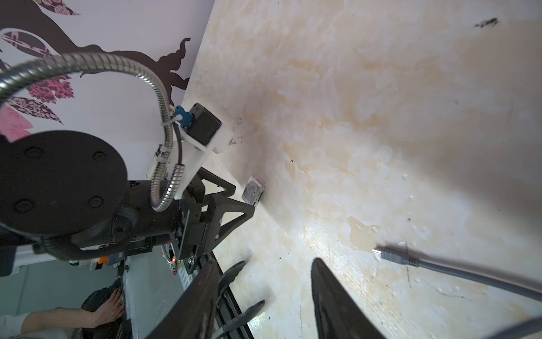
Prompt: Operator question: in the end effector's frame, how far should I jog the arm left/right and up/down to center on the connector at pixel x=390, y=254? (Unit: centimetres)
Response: Shift 11.3 cm to the right and 5.7 cm down.

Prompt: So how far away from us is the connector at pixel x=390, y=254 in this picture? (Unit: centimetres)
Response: Its depth is about 17.0 cm.

